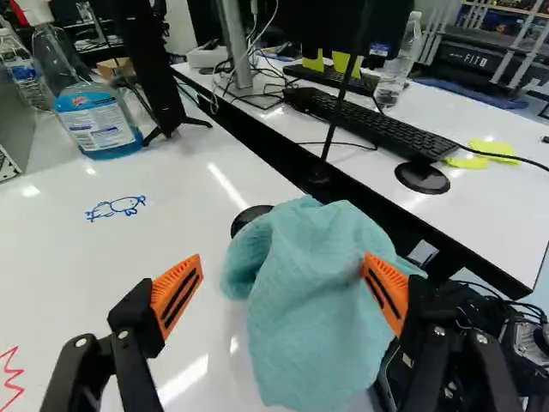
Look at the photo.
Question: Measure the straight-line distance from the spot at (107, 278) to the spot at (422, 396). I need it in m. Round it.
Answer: 0.31m

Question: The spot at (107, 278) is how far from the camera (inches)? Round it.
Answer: 9in

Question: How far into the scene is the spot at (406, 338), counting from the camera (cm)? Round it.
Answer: 12cm

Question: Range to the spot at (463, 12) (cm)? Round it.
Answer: 296cm

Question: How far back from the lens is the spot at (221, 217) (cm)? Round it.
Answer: 31cm

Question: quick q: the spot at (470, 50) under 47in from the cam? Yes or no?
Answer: no

